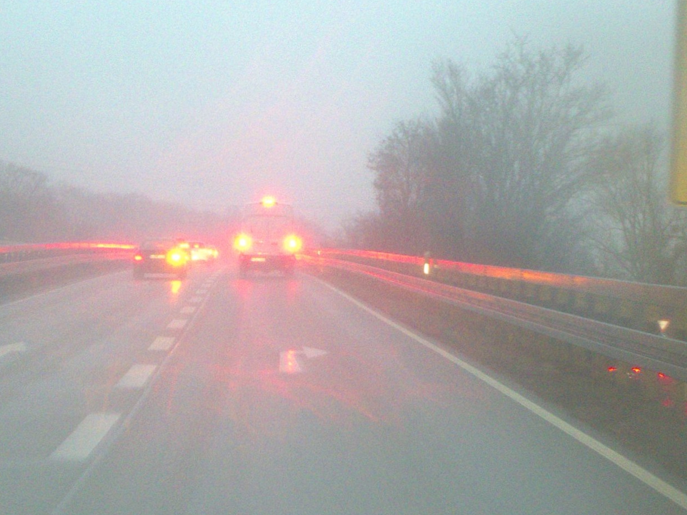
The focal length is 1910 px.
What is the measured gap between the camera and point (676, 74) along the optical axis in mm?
19172

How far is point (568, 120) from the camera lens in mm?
19299

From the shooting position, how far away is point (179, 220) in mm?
62781

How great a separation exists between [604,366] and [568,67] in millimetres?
3017

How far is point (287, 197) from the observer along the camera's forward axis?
67.7 m

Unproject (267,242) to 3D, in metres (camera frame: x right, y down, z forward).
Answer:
(-2.68, -0.54, 67.58)

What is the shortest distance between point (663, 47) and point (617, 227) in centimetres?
185

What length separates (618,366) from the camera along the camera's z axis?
19.3 m

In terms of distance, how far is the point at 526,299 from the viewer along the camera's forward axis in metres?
19.4

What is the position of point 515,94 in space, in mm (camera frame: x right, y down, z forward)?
(1747, -1645, 19439)

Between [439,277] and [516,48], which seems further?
[439,277]

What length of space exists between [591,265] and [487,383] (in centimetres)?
159

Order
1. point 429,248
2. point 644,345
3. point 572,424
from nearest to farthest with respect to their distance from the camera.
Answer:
point 572,424
point 644,345
point 429,248

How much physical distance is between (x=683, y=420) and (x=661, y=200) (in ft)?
12.9

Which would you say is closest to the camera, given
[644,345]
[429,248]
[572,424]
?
[572,424]

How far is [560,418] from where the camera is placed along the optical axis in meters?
16.3

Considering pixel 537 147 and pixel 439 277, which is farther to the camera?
pixel 439 277

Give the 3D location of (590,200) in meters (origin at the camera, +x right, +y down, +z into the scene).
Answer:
(2.49, -0.56, 19.28)

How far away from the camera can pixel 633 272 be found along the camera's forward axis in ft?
63.1

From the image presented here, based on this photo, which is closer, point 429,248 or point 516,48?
point 516,48

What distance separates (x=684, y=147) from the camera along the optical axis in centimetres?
1912

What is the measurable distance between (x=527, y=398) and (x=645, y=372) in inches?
50.4

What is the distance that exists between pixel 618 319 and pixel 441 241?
18454 millimetres
